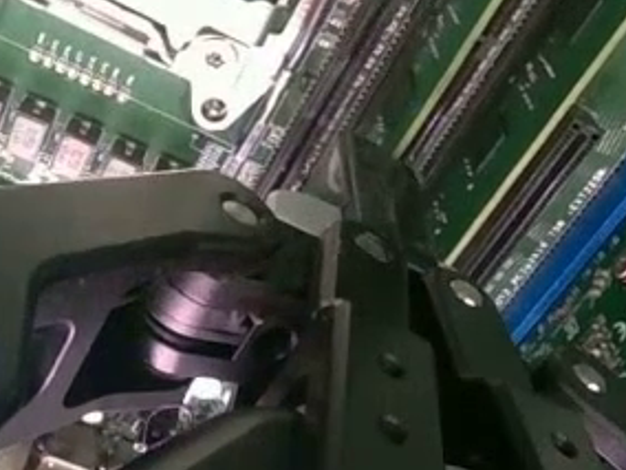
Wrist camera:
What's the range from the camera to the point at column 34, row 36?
7.0 inches.
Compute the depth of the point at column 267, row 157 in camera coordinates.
7.5 inches.
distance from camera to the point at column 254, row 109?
7.3 inches.
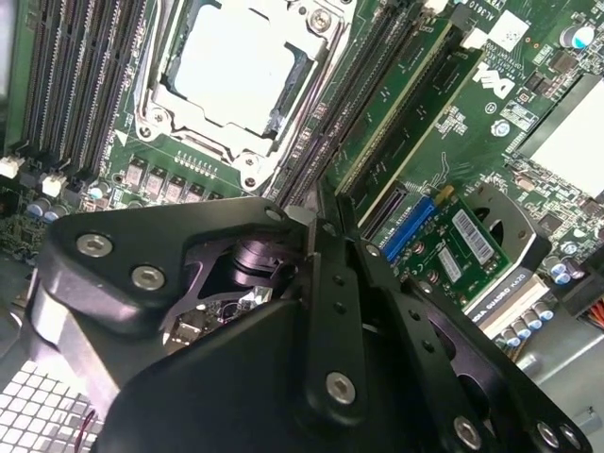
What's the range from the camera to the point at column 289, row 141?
7.1 inches.
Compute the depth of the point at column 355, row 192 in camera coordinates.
7.4 inches.
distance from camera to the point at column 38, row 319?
2.9 inches.
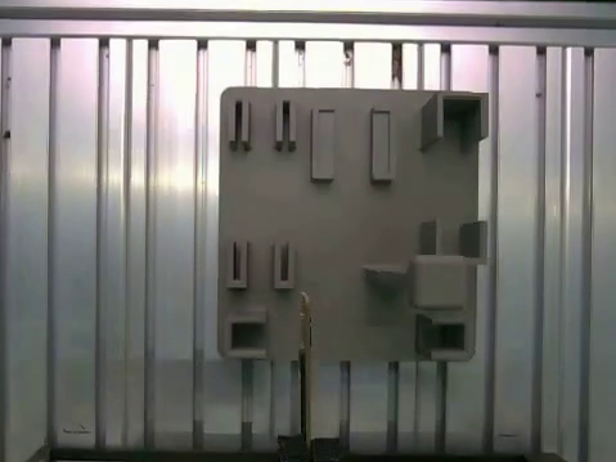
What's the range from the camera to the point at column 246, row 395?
15.9 inches.
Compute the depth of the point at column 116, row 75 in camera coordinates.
16.2 inches.
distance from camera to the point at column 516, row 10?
17.3 inches.
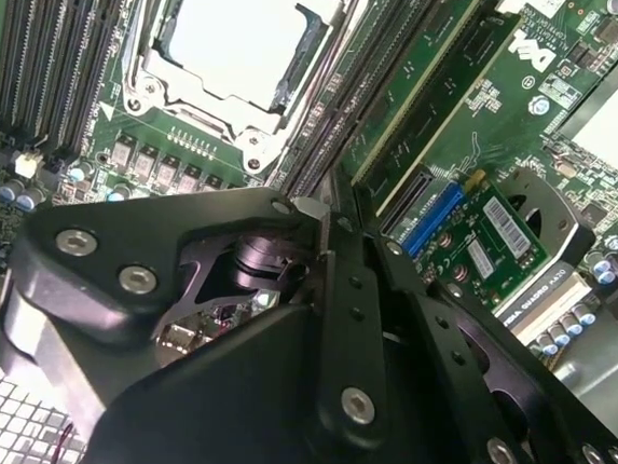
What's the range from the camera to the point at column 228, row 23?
6.1 inches.
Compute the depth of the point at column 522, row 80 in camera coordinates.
6.7 inches.
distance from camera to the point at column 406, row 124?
7.0 inches.
